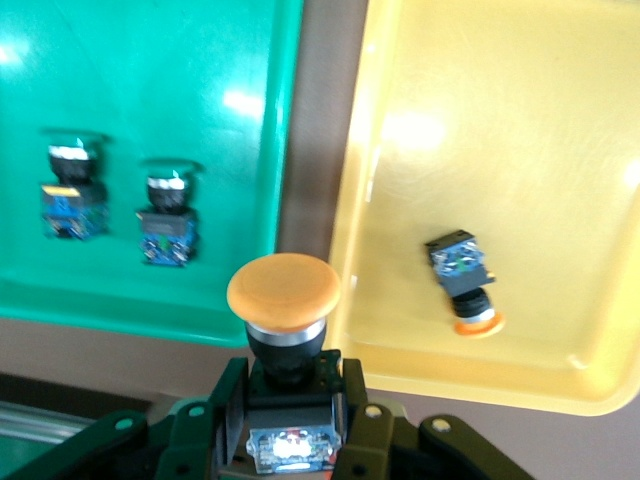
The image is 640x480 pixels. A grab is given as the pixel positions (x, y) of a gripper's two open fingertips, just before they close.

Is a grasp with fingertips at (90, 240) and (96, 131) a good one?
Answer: Yes

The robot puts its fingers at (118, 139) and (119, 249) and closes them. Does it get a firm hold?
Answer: No

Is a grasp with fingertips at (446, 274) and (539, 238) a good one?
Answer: No

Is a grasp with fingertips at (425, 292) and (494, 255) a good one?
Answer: Yes

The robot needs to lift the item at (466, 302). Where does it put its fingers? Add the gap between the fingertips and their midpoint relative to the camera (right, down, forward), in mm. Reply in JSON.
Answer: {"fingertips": [[427, 292], [496, 267]], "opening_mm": 58, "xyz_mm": [112, 31, 310]}

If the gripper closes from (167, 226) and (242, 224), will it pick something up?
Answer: No

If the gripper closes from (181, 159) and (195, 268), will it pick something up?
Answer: Yes

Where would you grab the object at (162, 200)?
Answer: [[134, 216], [209, 215]]

